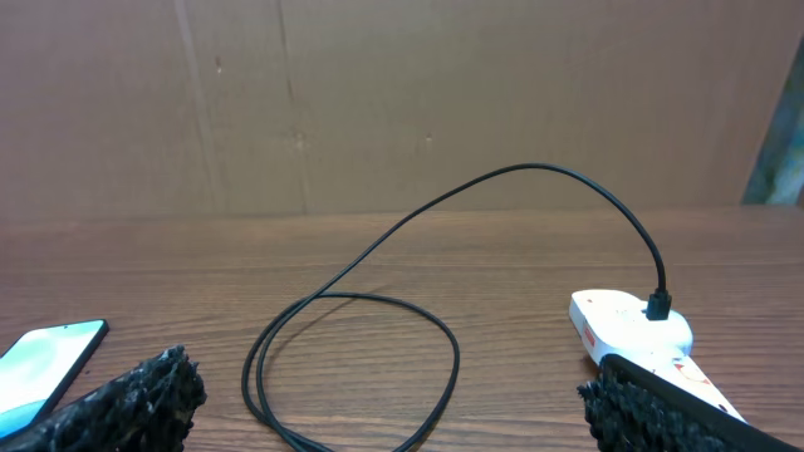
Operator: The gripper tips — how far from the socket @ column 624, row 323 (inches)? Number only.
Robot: 10.4
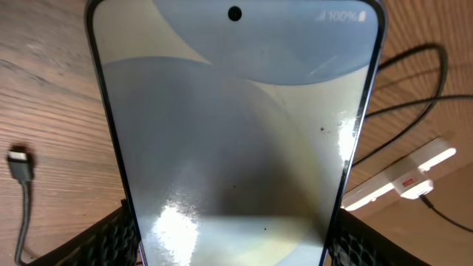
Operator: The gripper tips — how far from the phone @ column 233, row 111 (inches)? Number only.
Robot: 1.9
